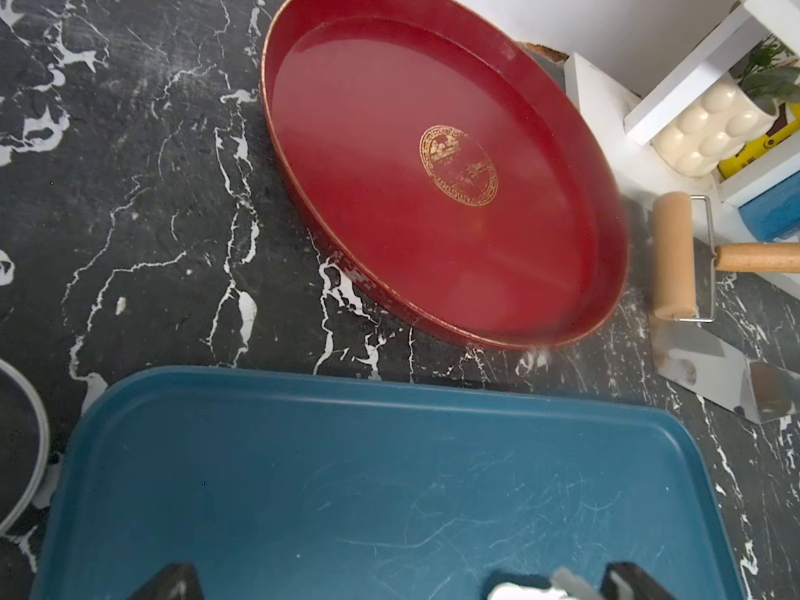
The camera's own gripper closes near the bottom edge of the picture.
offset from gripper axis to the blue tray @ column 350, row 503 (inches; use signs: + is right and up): [-1.0, -2.6]
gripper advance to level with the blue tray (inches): 3.4
